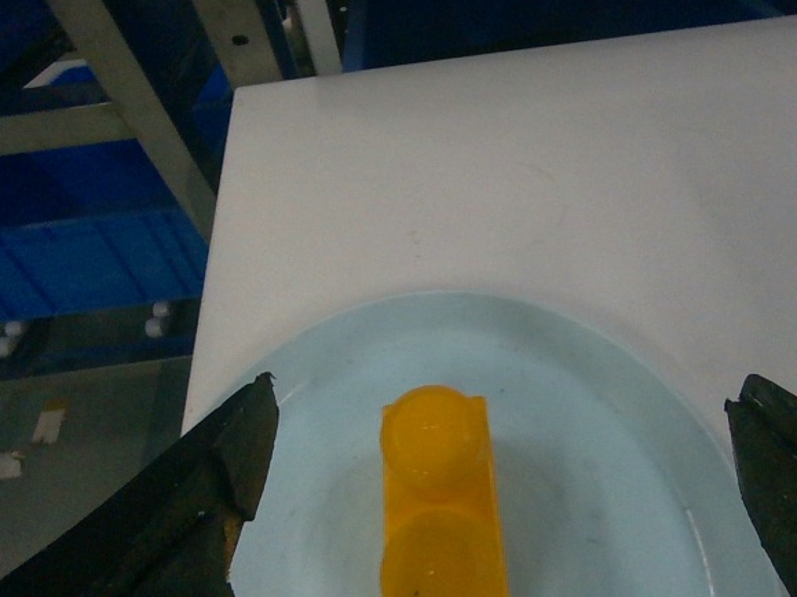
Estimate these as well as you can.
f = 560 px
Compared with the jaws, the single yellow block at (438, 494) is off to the left.
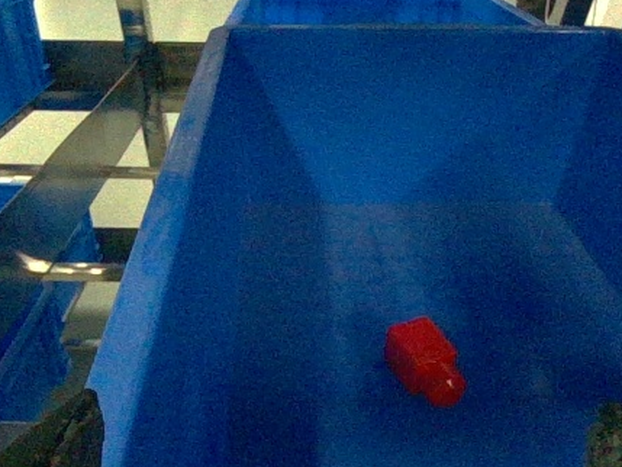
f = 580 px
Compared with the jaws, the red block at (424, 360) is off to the right.
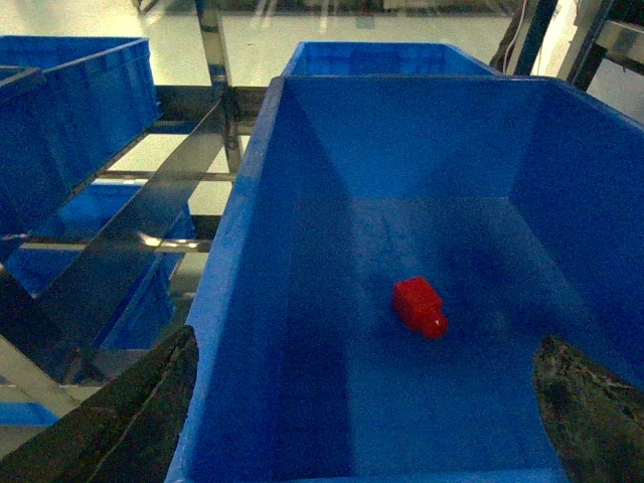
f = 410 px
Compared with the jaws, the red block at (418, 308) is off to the right.
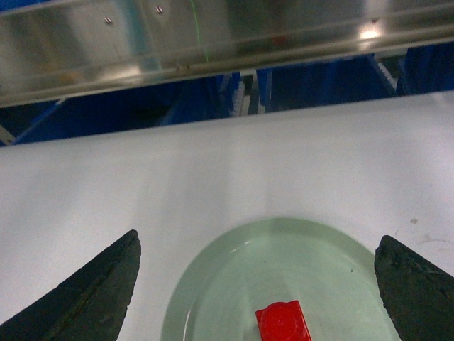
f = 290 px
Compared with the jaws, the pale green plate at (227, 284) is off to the left.
